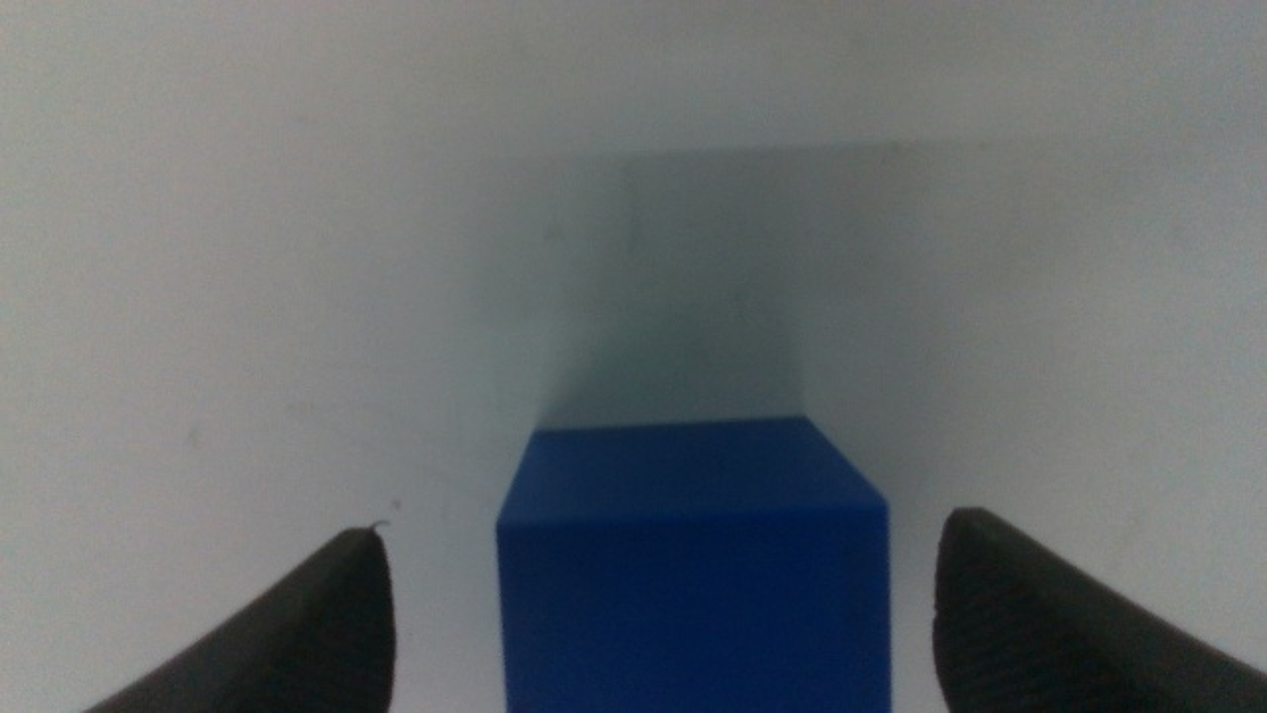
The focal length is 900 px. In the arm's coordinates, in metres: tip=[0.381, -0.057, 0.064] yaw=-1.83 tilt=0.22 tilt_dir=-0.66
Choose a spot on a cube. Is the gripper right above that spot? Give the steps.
Cube: pixel (691, 565)
Spot straight below the gripper: (663, 590)
Gap right in the image: about 0.003 m
Gap up in the image: about 0.004 m
Image right, in the arm's axes = (cos(yaw), sin(yaw)) = (cos(-1.83), sin(-1.83)) = (-0.256, -0.967)
Image up, in the arm's axes = (-sin(yaw), cos(yaw)) = (0.967, -0.256)
Move = gap right * image right + gap up * image up = 0.003 * (-0.256, -0.967) + 0.004 * (0.967, -0.256) = (0.003, -0.004) m
Target = tip + move = (0.381, -0.057) + (0.003, -0.004) = (0.384, -0.061) m
Length of the move = sqrt(0.003^2 + (-0.004)^2) = 0.005 m
Lined up (within 0.02 m)? 0.005 < 0.02, so yes
